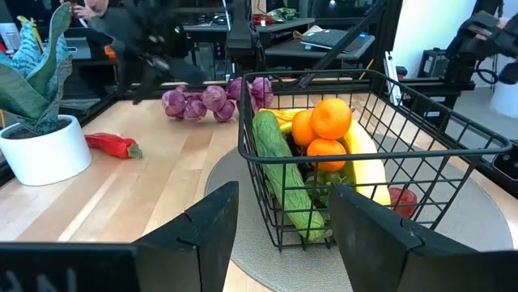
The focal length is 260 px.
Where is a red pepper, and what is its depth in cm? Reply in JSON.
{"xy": [119, 147], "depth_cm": 43.2}
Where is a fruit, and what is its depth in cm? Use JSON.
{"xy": [332, 117], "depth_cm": 28.6}
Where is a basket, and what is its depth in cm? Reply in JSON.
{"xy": [430, 165], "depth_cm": 36.4}
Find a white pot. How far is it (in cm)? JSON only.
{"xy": [49, 157], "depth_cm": 36.9}
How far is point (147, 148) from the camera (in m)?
0.476
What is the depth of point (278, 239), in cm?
27.7
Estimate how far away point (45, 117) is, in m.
0.369
